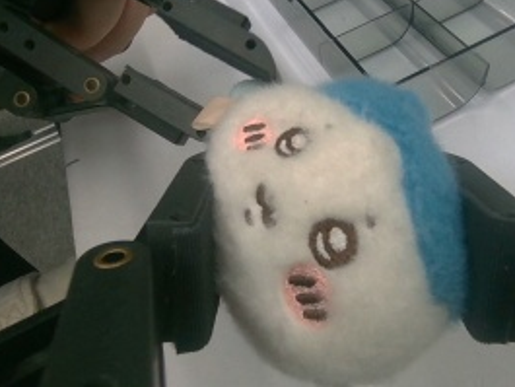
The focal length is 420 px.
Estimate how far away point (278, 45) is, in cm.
27.3
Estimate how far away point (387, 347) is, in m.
0.067
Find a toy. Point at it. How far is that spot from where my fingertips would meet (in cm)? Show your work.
Where the fingertips would meet: pixel (311, 178), depth ~ 11.2 cm
Toy: pixel (339, 236), depth ~ 6.7 cm
Ahead = object depth - fingertip depth = 6.7 - 11.2 = -4.5 cm
Right of the fingertips ~ 0.1 cm
Down from the fingertips ~ 0.7 cm
Straight-line distance = sqrt(ahead**2 + right**2 + down**2) = sqrt((-4.5)**2 + 0.1**2 + 0.7**2) = 4.6 cm
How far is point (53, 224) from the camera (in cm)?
107.5
